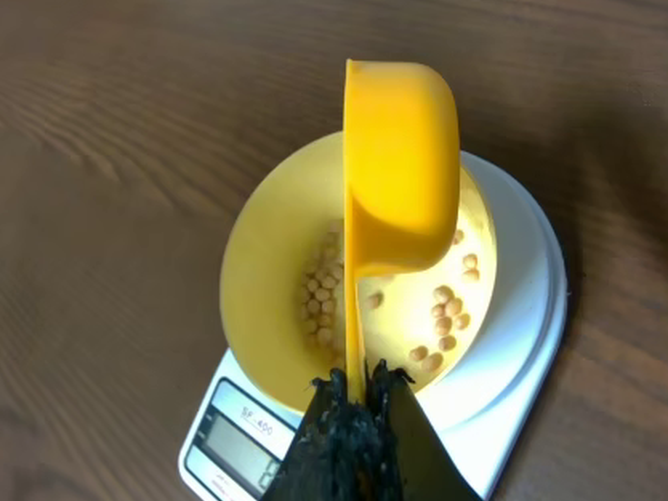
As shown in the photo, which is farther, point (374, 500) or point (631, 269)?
point (631, 269)

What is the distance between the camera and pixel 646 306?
224 millimetres

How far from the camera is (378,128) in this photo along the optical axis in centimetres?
12.5

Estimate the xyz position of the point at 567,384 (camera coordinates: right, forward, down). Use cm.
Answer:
(10.4, 22.8, 5.9)

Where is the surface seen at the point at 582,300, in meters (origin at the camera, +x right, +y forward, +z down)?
(0.115, 0.237, 0.023)

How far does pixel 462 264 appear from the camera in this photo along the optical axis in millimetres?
222

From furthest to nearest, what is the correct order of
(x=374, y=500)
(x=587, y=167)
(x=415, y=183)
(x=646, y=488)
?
(x=587, y=167), (x=646, y=488), (x=415, y=183), (x=374, y=500)

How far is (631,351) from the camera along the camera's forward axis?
221mm

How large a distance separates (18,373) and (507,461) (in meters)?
0.361

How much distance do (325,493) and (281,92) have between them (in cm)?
34.3

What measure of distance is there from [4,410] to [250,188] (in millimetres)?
253

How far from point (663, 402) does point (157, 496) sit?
0.885ft

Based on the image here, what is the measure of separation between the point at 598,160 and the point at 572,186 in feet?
0.059

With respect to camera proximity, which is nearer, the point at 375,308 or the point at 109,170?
the point at 375,308

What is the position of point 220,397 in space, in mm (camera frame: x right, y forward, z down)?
(-61, 285, 80)

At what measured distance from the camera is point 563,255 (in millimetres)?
246

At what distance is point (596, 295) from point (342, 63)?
0.223 meters

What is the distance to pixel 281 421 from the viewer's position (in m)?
0.262

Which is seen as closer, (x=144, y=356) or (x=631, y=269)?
(x=631, y=269)

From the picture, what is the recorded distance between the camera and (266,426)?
0.266m

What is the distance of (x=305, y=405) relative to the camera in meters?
0.199

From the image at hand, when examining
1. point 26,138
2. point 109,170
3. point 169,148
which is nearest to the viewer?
point 169,148

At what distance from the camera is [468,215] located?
202mm
